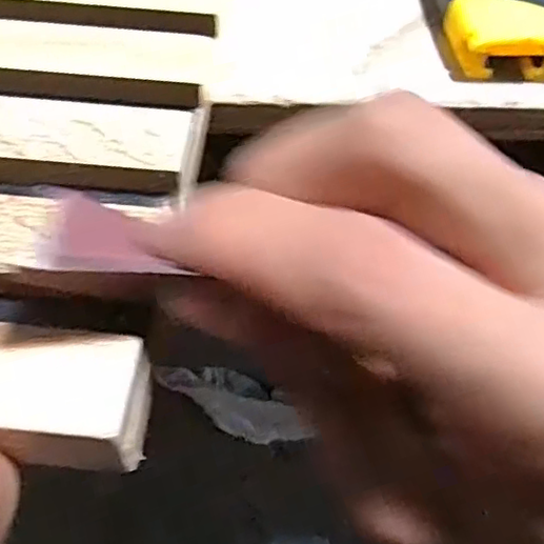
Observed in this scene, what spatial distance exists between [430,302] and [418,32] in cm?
14.9

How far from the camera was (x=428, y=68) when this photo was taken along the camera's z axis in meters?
0.206

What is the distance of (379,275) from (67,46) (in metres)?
0.119

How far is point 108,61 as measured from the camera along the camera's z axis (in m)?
0.170

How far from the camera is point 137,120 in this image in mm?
161

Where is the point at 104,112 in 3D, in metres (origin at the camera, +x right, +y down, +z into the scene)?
(-0.043, -0.041, 0.162)

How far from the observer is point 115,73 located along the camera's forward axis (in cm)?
16.9

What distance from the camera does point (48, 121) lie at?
15.9cm

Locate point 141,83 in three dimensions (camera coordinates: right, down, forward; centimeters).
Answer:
(-3.5, -5.1, 16.9)

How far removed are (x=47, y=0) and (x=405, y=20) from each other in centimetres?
12.0

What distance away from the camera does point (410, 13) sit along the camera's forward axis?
222 mm

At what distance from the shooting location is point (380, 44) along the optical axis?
213 millimetres

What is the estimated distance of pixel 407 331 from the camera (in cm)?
9.8

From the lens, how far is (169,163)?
0.510ft

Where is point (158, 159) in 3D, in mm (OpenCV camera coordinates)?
(-28, -28, 156)
